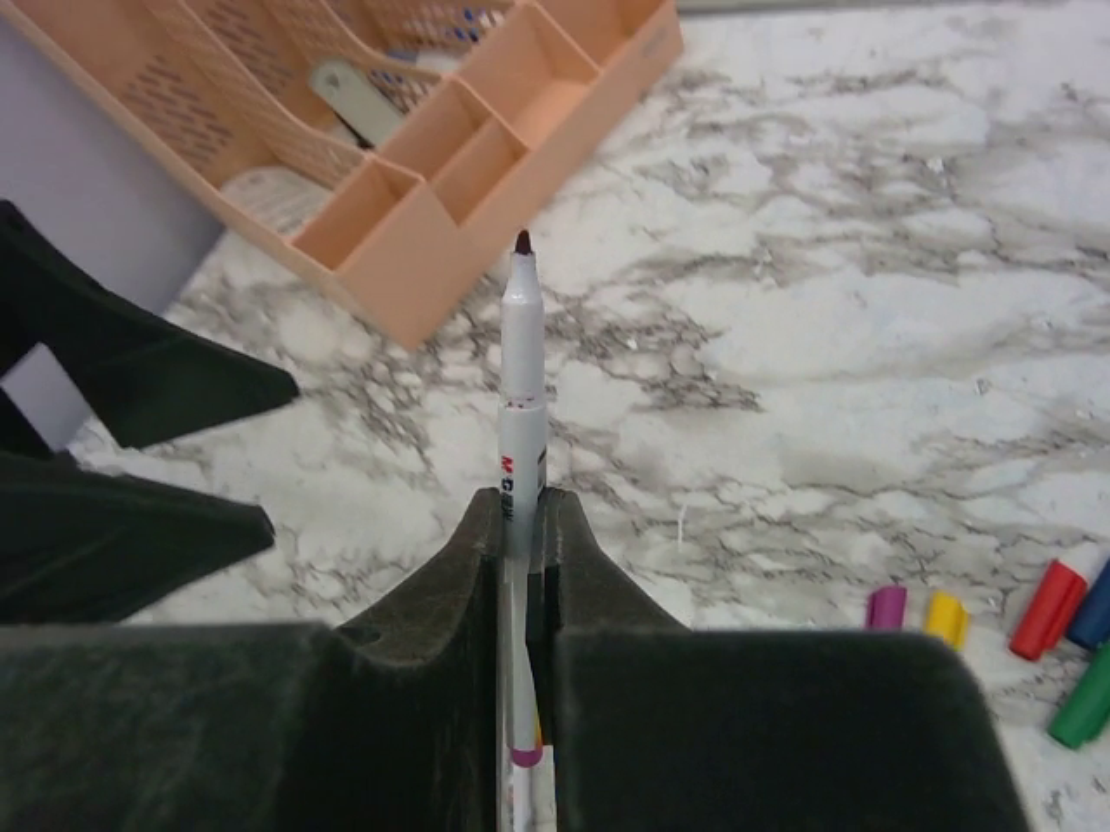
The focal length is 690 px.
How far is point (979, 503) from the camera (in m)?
0.30
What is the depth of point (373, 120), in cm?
54.9
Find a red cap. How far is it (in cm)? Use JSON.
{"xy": [1062, 590], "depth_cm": 26.6}
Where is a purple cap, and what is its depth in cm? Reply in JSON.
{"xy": [888, 598], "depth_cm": 28.8}
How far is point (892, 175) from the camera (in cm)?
40.2
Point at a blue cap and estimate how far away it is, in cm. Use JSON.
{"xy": [1081, 628], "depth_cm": 25.9}
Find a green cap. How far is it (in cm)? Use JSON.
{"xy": [1081, 720], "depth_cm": 24.7}
